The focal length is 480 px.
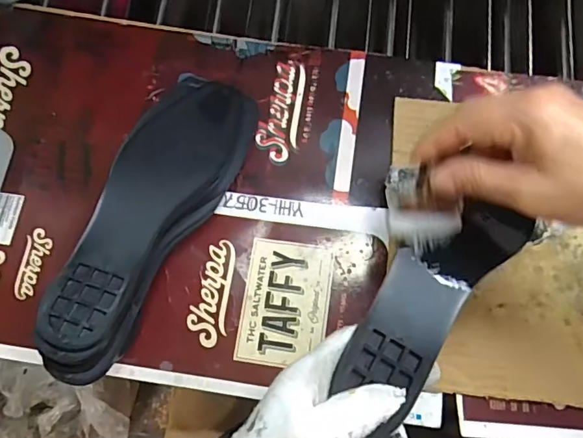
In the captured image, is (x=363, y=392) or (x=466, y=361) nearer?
(x=363, y=392)

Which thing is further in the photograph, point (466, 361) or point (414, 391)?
point (466, 361)

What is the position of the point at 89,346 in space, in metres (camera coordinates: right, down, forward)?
(-0.140, 0.088, 0.331)

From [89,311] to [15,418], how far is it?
2.539ft

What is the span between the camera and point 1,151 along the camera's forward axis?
0.419m

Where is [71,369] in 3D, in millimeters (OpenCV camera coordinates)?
(-153, 105, 333)

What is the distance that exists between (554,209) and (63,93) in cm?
43.1

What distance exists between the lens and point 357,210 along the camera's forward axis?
423mm

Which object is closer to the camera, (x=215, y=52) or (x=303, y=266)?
(x=303, y=266)

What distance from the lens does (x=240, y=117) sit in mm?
434

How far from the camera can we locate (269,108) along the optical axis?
1.500 ft

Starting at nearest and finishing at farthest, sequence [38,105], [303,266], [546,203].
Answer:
[546,203] → [303,266] → [38,105]

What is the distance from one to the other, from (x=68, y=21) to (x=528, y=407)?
55.1 cm

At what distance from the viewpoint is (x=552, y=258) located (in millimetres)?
411

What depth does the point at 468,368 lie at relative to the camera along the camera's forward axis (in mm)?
384

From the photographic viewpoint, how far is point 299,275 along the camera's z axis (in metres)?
0.411

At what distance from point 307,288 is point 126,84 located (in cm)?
26.3

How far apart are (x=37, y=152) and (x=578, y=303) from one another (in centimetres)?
49.5

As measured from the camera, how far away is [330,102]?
1.498 ft

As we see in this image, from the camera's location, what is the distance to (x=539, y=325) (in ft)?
1.296

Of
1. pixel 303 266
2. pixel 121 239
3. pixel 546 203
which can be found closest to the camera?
pixel 546 203

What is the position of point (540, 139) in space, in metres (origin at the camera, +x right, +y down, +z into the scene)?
(0.125, -0.040, 0.241)

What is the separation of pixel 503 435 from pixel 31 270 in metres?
0.412
